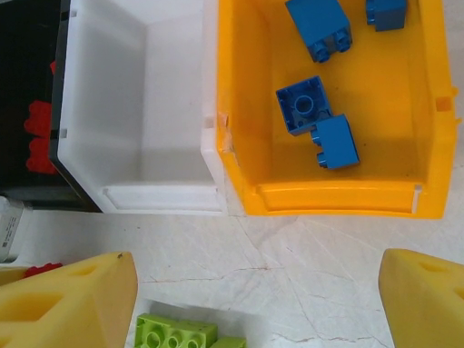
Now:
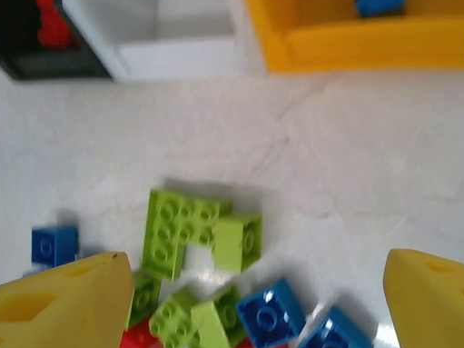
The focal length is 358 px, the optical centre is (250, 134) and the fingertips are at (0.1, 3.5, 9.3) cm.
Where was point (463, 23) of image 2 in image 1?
[405, 186]
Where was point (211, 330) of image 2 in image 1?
out of view
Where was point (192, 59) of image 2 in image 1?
[177, 200]
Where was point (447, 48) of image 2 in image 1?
[395, 204]
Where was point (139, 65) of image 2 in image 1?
[127, 202]
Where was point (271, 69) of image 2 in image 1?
[249, 213]
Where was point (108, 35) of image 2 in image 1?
[98, 178]
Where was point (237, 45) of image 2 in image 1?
[218, 192]
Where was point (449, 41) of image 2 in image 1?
[395, 199]
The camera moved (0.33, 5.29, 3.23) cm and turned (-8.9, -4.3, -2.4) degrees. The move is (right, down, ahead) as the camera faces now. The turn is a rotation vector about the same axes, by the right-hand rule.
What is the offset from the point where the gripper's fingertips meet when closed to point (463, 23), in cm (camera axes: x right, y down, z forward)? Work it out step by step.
Match in image 1: (405, 186)
Lens distortion: small
With the camera's turn undone = (405, 186) rotated by (8.9, 4.3, 2.4) degrees = (435, 138)
Parallax in y = 138 - 23 = 115 px
Pixels from centre = 138 - 134 = 4 px
Depth = (focal length × move down - pixels from centre × move ahead) / parallax = (358 × 5.29 - 4 × 3.23) / 115 = (1893.82 - 12.92) / 115 = 1880.9 / 115 = 16.4 cm
Right of the camera = (x - centre x) × depth / focal length = (463 - 250) × 16.4 / 358 = 9.8 cm
Down from the camera = (y - centre y) × depth / focal length = (23 - 134) × 16.4 / 358 = -5.1 cm
From the fingertips = (right, down, depth) - fingertips = (9.8, -5.1, 16.4) - (0.1, 3.5, 9.3) = (9.7, -8.6, 7.1) cm
Is that point where the fingertips would close? no
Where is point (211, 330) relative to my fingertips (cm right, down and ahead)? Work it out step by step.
Match in image 1: out of view, so can't triangulate
Estimated depth ≈ 22.7 cm
Right of the camera = (x - centre x) × depth / focal length = (211 - 250) × 22.7 / 358 = -2.5 cm
Down from the camera = (y - centre y) × depth / focal length = (330 - 134) × 22.7 / 358 = 12.4 cm
From the fingertips = (right, down, depth) - fingertips = (-2.5, 12.4, 22.7) - (0.1, 3.5, 9.3) = (-2.6, 8.9, 13.4) cm
Is that point where the fingertips would close? no
